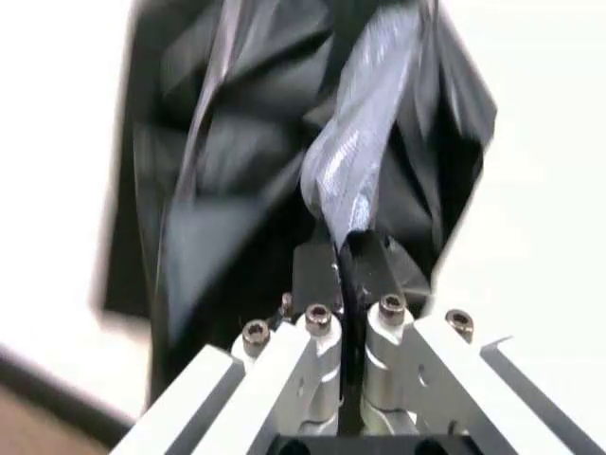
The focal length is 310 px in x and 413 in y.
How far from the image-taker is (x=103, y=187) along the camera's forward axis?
1.090ft

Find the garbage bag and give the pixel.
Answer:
(365,142)

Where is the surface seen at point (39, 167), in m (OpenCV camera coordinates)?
(-0.287, -0.052, 0.337)

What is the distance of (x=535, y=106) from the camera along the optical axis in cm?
26.0

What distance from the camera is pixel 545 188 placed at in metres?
0.27

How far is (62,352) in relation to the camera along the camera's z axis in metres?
0.40

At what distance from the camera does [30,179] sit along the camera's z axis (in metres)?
0.34

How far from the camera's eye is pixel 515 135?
0.27 metres

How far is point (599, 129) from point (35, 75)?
1.731 ft

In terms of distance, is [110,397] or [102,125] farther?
[110,397]

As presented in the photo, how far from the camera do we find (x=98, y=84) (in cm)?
30.5

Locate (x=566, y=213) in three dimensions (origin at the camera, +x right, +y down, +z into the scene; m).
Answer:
(0.243, -0.011, 0.277)

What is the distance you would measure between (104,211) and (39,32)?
0.14 meters

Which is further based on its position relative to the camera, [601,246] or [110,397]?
[110,397]

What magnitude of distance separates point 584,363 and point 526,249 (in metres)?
0.12

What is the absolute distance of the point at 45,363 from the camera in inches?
16.11

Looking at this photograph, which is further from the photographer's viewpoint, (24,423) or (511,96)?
(24,423)

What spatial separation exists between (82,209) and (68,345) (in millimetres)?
152
